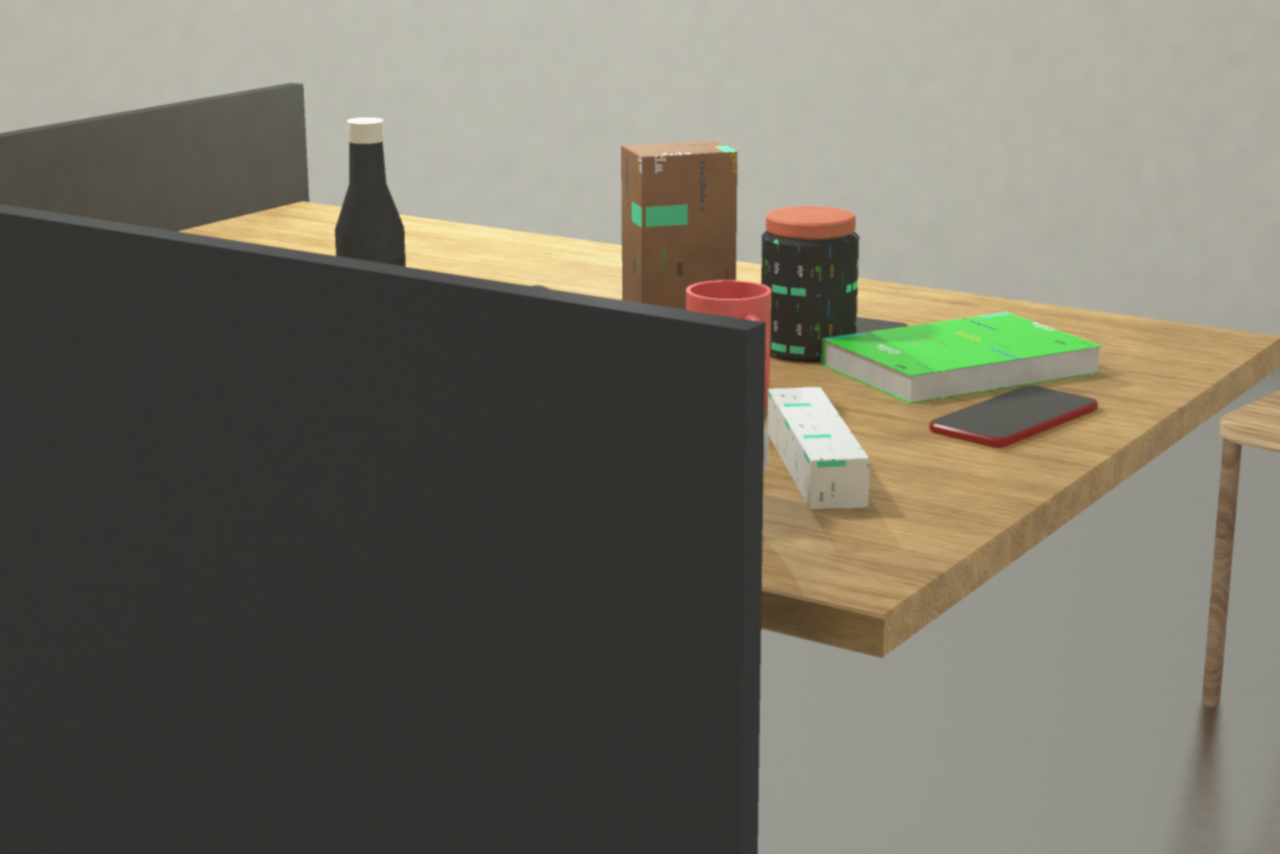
The phone seen at (1013, 416) is at a depth of one hundred seventy-two centimetres.
In camera coordinates, the box seen at (818, 449) has a depth of one hundred fifty-four centimetres.
Between point (1084, 147) and the book seen at (960, 357), the one that comes first in depth is the book seen at (960, 357).
Point (916, 390) appears at a camera distance of one hundred seventy-nine centimetres.
The range from the camera to point (938, 366) is one hundred eighty centimetres.
Looking through the camera, point (447, 829) is about one hundred thirty-two centimetres away.
Measured from the camera, point (483, 635) is one hundred twenty-six centimetres away.
